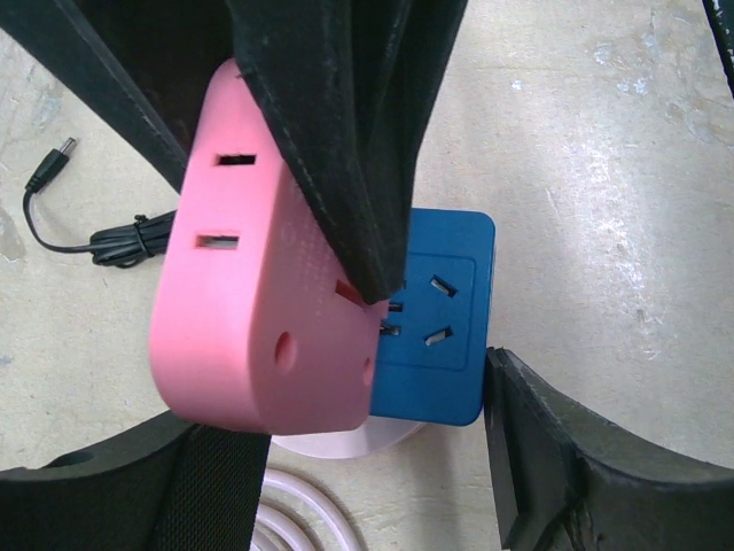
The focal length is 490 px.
[request] If something is placed just right of the blue socket block at (429, 378) in the picture, is it on the side of the blue socket block at (429, 378) that faces the pink block at (263, 321)?
[reply] no
[request] To get the pink block at (263, 321) sharp after focusing on the blue socket block at (429, 378), would the focus have to move closer in?
[reply] yes
[request] Would shifting the blue socket block at (429, 378) a little to the right in the picture bring it closer to the pink block at (263, 321) there?
[reply] no
[request] If the true camera distance of the pink block at (263, 321) were mistakenly recorded as the distance of the blue socket block at (429, 378), would the recorded value for the blue socket block at (429, 378) be too high or too low?
[reply] too low
